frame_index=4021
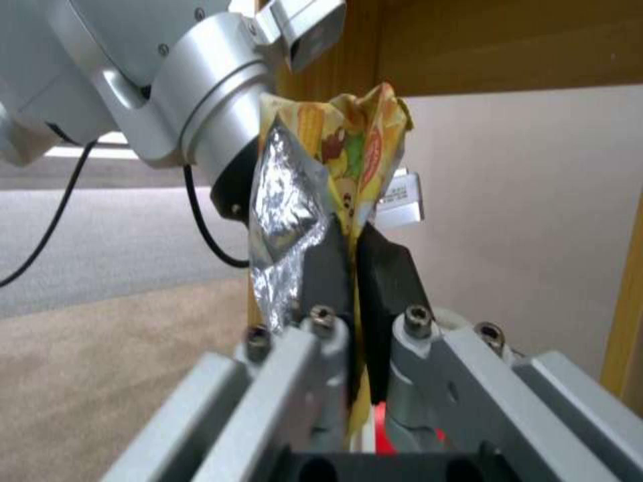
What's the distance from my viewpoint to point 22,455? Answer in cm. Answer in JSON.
{"value_cm": 61.6}

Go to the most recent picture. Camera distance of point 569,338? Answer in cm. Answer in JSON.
{"value_cm": 82.1}

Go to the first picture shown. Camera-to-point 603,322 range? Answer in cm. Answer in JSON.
{"value_cm": 76.3}

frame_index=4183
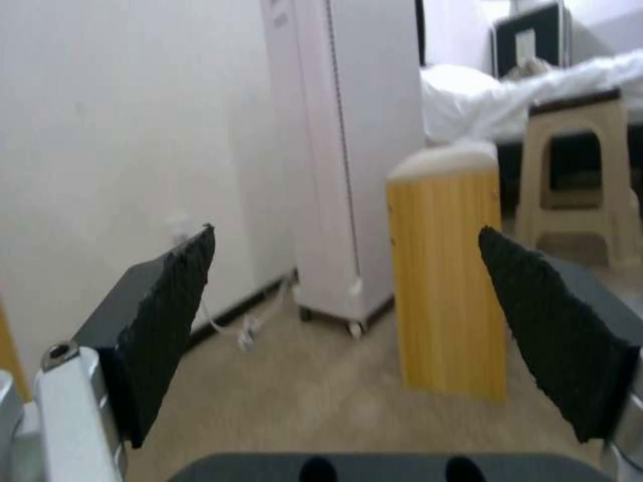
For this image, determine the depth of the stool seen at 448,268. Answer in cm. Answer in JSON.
{"value_cm": 72.9}

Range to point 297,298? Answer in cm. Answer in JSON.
{"value_cm": 124.2}

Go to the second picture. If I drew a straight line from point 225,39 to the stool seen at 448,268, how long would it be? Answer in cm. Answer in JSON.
{"value_cm": 114.1}

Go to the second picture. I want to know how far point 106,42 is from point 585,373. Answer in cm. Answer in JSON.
{"value_cm": 131.1}

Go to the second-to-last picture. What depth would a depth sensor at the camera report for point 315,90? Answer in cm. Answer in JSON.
{"value_cm": 79.3}

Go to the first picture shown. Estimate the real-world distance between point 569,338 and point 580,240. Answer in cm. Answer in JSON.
{"value_cm": 19.0}

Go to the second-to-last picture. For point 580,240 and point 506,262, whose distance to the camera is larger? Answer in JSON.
{"value": "point 506,262"}

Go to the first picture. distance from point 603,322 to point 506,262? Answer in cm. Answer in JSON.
{"value_cm": 24.0}

